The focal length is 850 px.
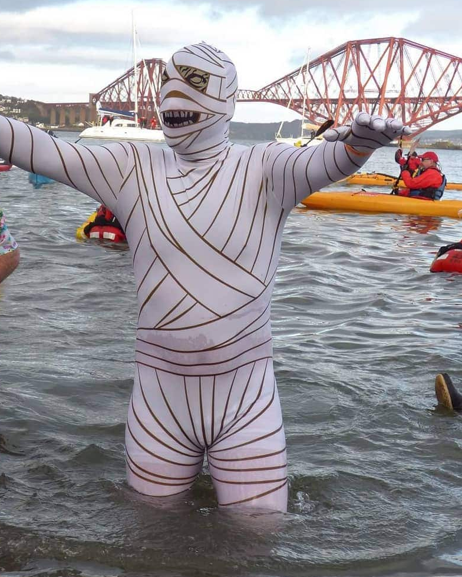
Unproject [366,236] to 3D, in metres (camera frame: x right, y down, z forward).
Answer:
(2.66, -1.03, 16.78)

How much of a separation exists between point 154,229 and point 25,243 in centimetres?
1074

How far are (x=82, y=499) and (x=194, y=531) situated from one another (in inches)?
29.6

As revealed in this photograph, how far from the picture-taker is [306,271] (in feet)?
38.7

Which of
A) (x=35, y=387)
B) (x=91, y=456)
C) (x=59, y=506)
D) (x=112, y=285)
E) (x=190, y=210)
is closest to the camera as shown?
(x=190, y=210)

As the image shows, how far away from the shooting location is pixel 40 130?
10.7 feet

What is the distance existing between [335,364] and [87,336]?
2.27m

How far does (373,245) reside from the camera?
15.4 metres

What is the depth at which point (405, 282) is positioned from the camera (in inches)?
450

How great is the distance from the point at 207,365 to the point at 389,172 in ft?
167

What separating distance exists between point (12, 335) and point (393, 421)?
11.7 feet

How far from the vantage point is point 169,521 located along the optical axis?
3.66 metres

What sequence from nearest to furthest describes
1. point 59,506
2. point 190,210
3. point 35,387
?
point 190,210 → point 59,506 → point 35,387

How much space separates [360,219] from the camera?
20.4 meters

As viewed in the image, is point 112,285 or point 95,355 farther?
point 112,285

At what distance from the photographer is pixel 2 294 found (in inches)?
364

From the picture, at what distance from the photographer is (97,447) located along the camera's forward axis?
4.92 m

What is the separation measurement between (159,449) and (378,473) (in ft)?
5.90

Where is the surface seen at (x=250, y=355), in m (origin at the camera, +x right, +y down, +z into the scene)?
(0.08, 0.27, 3.40)

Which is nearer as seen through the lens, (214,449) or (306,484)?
(214,449)

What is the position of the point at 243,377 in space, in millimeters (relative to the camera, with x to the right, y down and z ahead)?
(51, 355, 3384)

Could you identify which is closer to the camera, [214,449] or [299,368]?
[214,449]

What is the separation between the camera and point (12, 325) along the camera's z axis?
785 centimetres
